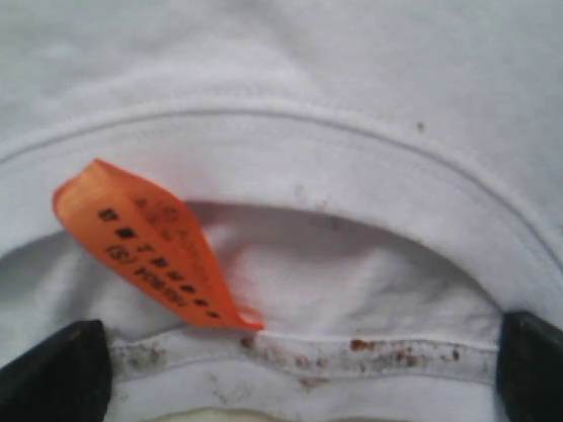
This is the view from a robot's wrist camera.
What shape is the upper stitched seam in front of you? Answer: A curved arc
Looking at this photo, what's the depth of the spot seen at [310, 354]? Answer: 11.9 centimeters
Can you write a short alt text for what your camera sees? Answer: A close-up of stained white fabric with a printed orange tag, between two dark gripper tips.
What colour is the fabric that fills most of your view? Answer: The fabric is white, with a slightly greyish tint.
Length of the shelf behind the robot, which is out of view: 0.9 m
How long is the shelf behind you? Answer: 0.9 m
